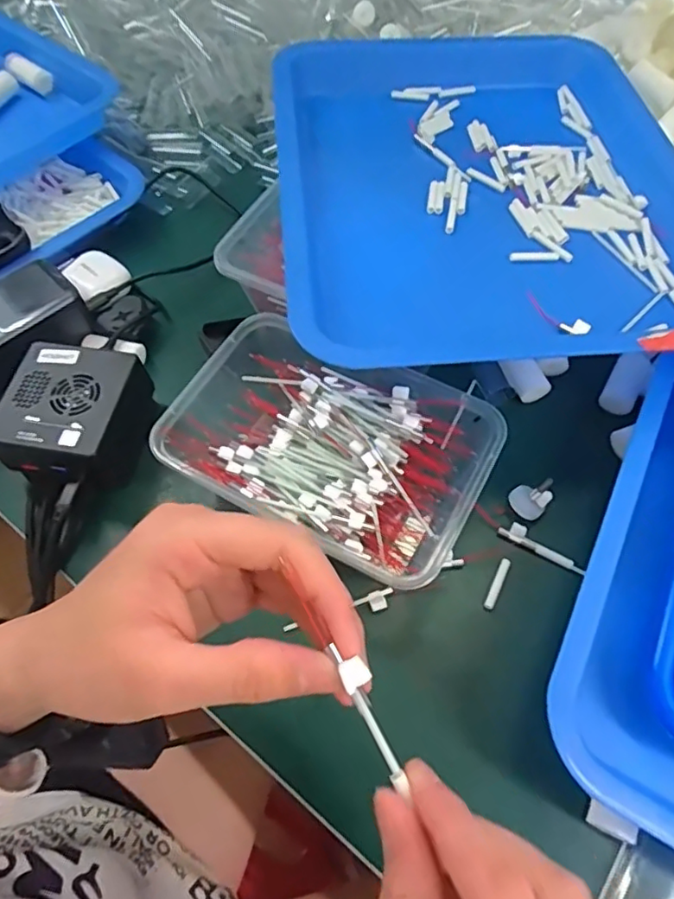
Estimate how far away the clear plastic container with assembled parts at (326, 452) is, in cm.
34.0
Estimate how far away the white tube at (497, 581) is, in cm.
33.2
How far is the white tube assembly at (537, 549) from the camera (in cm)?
34.0
